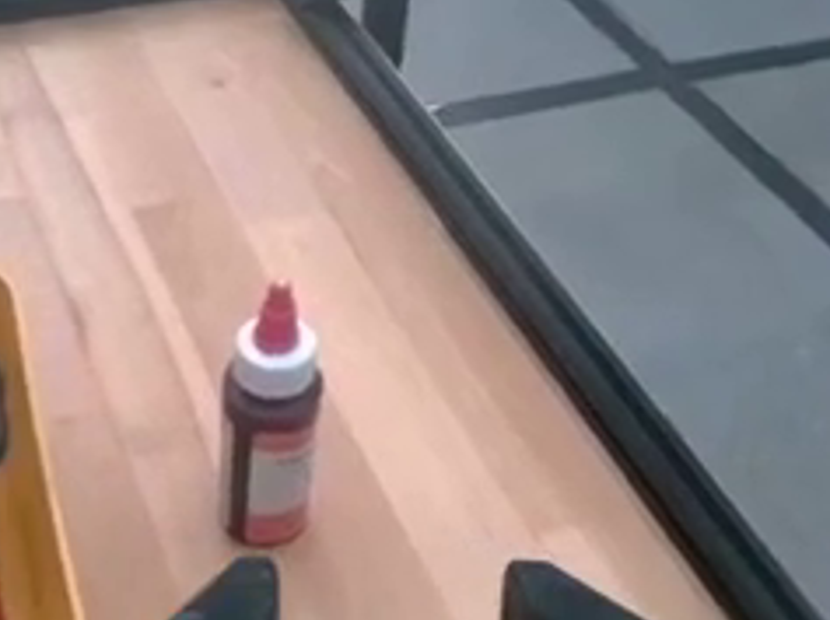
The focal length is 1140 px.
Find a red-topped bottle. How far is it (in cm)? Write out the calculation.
Pixel: (267, 401)
Endpoints: (225, 415), (316, 415)
Apparent span = 316 - 225 = 91 px
Real span: about 3.1 cm
Distance from the camera = focal length * real span / apparent span = 1140 * 3.1 / 91 = 38.8 cm
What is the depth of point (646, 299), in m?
1.815
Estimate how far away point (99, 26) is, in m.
0.689
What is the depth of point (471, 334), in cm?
52.8
